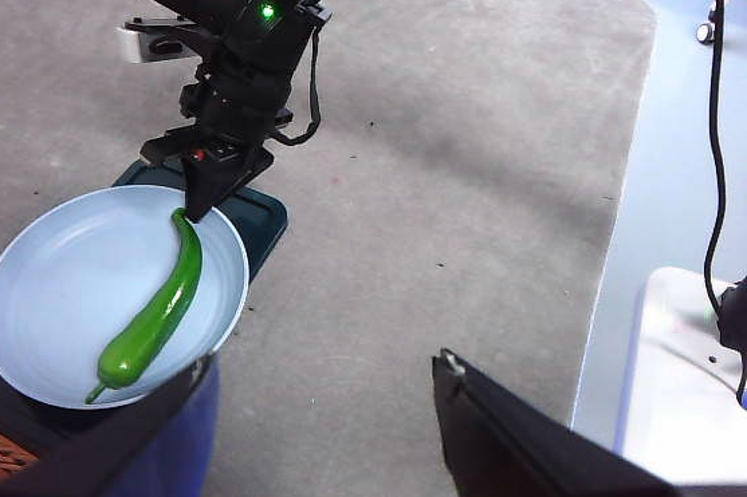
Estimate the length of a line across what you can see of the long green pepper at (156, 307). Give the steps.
Actual size ≈ 14.5 cm
Endpoints: (116, 387), (195, 232)
Size in pixels = √((195 - 116)² + (387 - 232)²) = 174 px
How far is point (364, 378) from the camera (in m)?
0.458
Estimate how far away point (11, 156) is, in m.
0.595
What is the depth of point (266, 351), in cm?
47.0
